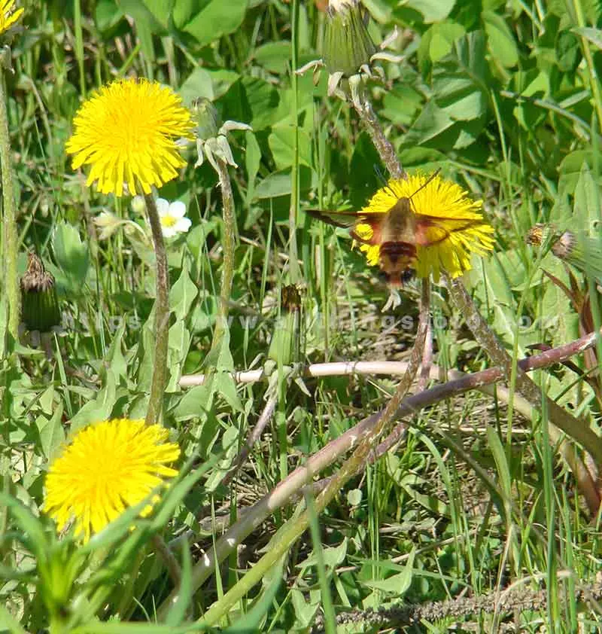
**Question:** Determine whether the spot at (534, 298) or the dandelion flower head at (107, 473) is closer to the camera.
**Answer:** The dandelion flower head at (107, 473)

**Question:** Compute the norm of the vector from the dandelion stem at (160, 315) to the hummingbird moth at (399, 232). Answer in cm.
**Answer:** Approx. 6.8 centimetres

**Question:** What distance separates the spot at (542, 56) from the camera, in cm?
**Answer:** Approx. 54.1 centimetres

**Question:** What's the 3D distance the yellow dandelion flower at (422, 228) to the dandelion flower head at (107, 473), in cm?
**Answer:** Approx. 10.0 centimetres

